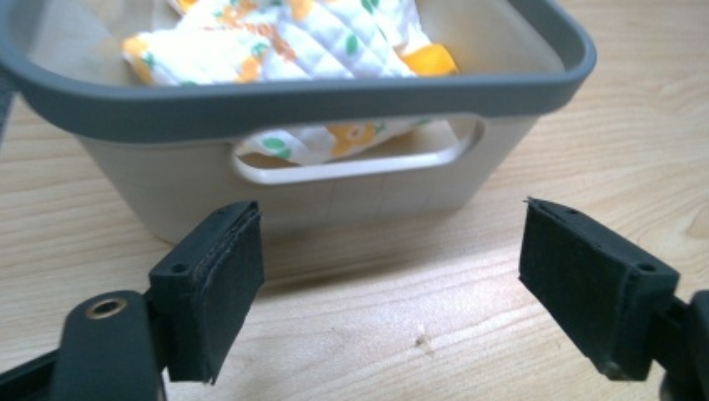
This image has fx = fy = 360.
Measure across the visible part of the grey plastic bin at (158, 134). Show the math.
Real size ≈ 15.5 cm
Edges: (49, 120), (534, 120)
Size in pixels = 534 − 49 = 485 px
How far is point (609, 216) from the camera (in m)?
0.21
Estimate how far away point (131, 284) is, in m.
0.15
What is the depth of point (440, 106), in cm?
11.1
